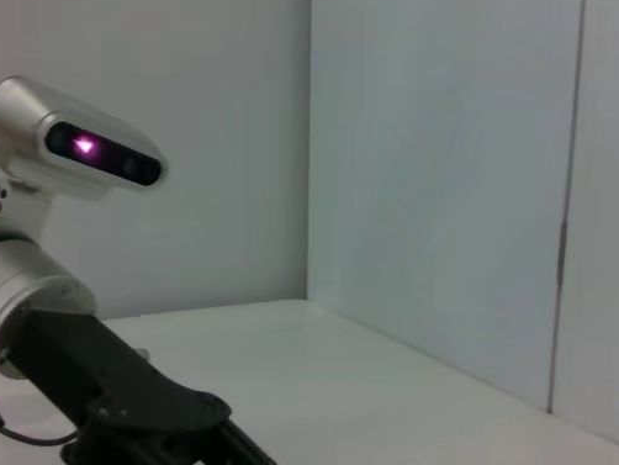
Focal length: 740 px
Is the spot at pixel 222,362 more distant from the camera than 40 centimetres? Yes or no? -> yes
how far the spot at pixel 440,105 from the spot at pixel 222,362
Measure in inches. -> around 12.7 inches
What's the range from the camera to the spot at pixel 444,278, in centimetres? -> around 72.9 centimetres
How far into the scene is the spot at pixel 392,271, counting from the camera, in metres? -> around 0.799 metres
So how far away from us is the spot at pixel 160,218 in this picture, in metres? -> around 0.852 metres
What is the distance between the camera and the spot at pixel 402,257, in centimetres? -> around 78.2 centimetres
